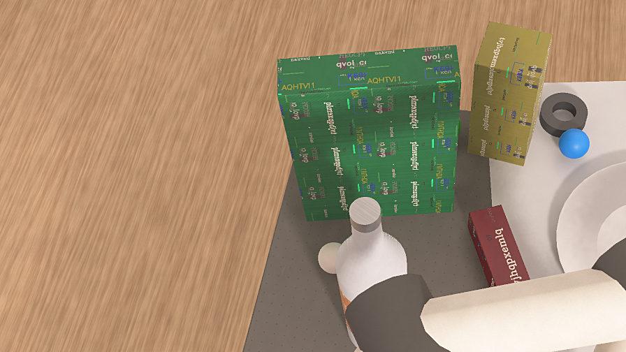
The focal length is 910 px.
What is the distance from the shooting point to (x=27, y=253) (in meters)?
2.035

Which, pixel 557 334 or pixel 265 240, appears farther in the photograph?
pixel 265 240

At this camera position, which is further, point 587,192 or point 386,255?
point 587,192

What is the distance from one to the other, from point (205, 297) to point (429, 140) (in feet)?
3.325

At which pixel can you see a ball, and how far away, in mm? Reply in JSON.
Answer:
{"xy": [573, 143], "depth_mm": 1179}

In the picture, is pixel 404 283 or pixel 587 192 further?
pixel 587 192

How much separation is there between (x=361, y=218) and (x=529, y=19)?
150.8 cm

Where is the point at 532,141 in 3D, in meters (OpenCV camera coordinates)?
(0.297, -0.047, 1.230)

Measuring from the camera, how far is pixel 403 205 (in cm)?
117.1

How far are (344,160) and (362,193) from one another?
85 millimetres

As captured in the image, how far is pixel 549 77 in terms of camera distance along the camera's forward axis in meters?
2.129

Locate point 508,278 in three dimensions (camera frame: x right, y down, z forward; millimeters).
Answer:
(236, 123, 1089)

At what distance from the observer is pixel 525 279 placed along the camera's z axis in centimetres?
108.6

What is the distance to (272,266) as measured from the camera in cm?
117.6

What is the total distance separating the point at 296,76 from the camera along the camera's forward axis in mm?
969

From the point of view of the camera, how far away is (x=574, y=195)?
3.806ft

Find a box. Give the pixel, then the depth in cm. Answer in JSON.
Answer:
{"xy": [507, 91], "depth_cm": 108.5}

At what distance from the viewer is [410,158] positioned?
107.2 cm

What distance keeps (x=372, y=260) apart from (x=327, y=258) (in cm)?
22.5
